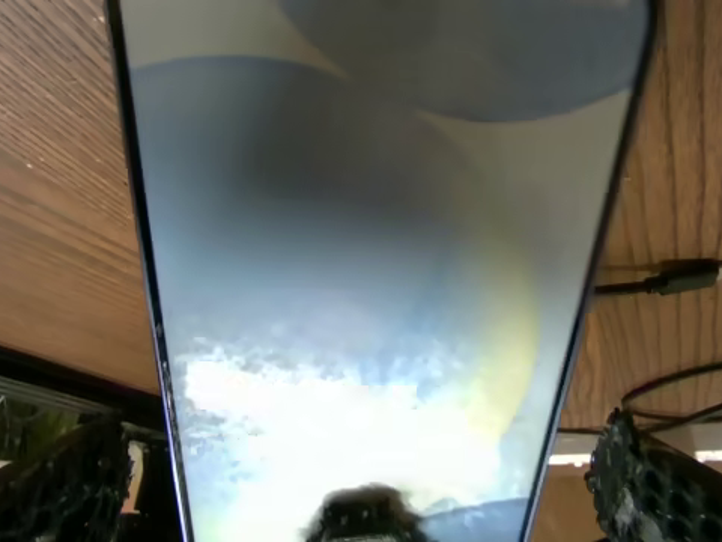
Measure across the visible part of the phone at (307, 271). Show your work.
Physical size ≈ 7.2 cm
Edge pixels: (145, 271), (591, 271)
Size in the image = 591 - 145 = 446 px
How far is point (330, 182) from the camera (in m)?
0.069
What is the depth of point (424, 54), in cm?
6.2
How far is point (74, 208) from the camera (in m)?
0.182
